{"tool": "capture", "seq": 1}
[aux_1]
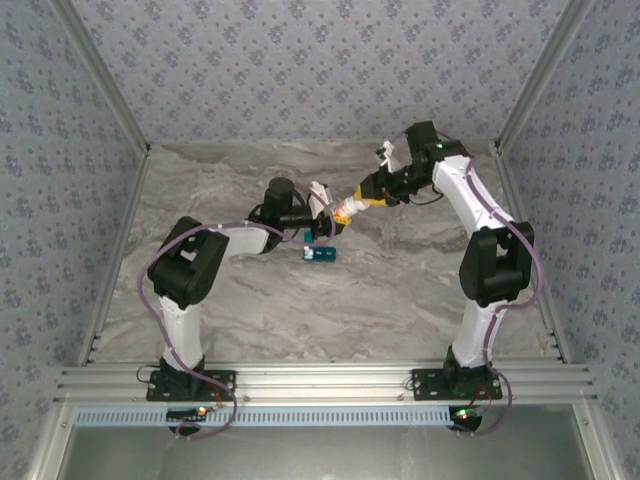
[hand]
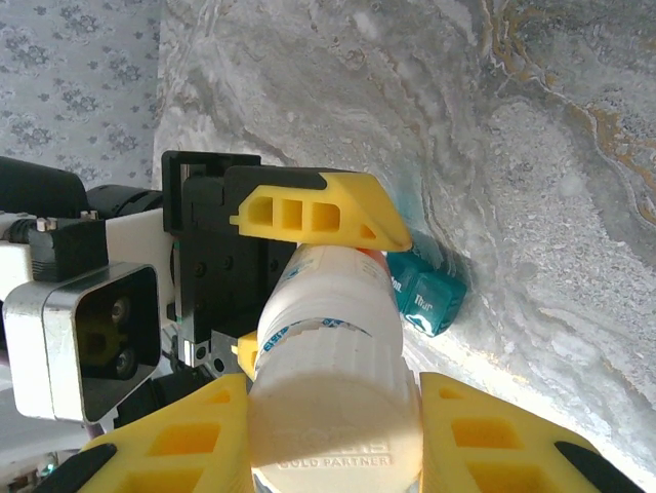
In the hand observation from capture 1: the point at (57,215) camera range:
7.3 in
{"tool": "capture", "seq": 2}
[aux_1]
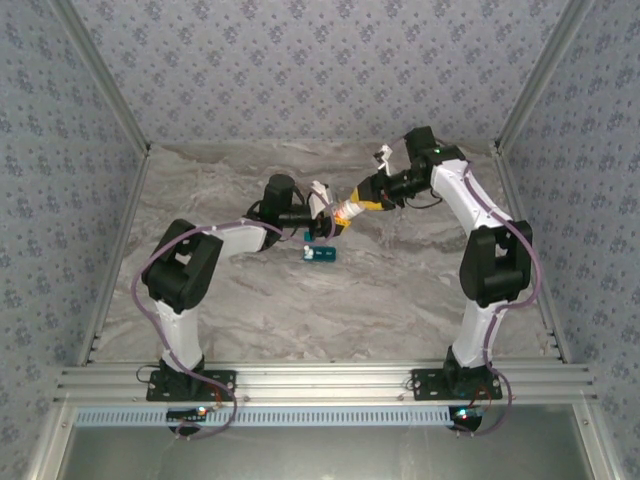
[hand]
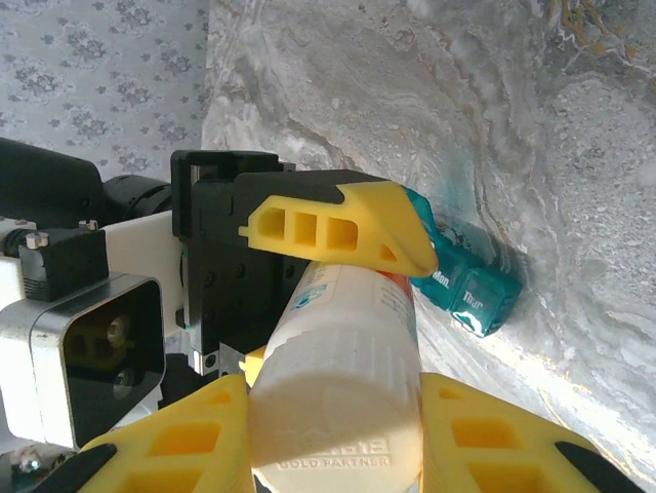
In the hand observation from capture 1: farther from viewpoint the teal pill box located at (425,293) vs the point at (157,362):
the teal pill box located at (425,293)
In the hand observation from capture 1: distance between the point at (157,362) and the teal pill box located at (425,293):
7.0 in
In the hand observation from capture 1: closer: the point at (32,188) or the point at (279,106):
the point at (32,188)
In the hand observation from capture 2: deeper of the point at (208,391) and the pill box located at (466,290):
the pill box located at (466,290)
